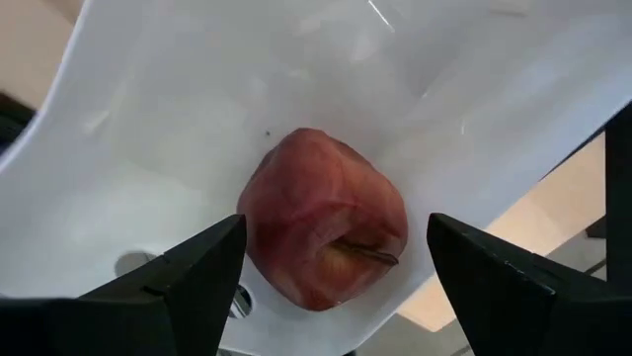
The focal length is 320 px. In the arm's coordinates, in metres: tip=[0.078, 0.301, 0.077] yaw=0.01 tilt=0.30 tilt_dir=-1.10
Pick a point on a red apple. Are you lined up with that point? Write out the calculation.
Red apple: pixel (321, 204)
Spot straight below the gripper: (343, 223)
Gap right in the picture ≈ -0.008 m
Gap up in the picture ≈ 0.008 m
Picture right, in the arm's axes = (cos(yaw), sin(yaw)) = (cos(0.01), sin(0.01)) = (1.000, 0.010)
Picture up, in the arm's axes = (-sin(yaw), cos(yaw)) = (-0.010, 1.000)
Move = gap right × picture right + gap up × picture up = -0.008 × (1.000, 0.010) + 0.008 × (-0.010, 1.000) = (-0.008, 0.008) m
Goal = tip + move = (0.078, 0.301) + (-0.008, 0.008) = (0.070, 0.309) m
Distance to move = √((-0.008)² + 0.008²) = 0.011 m
Lined up (within 0.02 m)? 0.011 < 0.02, so yes
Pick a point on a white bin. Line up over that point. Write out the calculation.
White bin: pixel (464, 87)
Spot straight below the gripper: (343, 223)
Gap right in the picture ≈ 0.071 m
Gap up in the picture ≈ 0.024 m
Picture right, in the arm's axes = (cos(yaw), sin(yaw)) = (cos(0.01), sin(0.01)) = (1.000, 0.010)
Picture up, in the arm's axes = (-sin(yaw), cos(yaw)) = (-0.010, 1.000)
Move = gap right × picture right + gap up × picture up = 0.071 × (1.000, 0.010) + 0.024 × (-0.010, 1.000) = (0.071, 0.025) m
Goal = tip + move = (0.078, 0.301) + (0.071, 0.025) = (0.149, 0.326) m
Distance to move = √(0.071² + 0.025²) = 0.075 m
Lined up to begin with (within 0.02 m)? 0.075 ≥ 0.02, so no
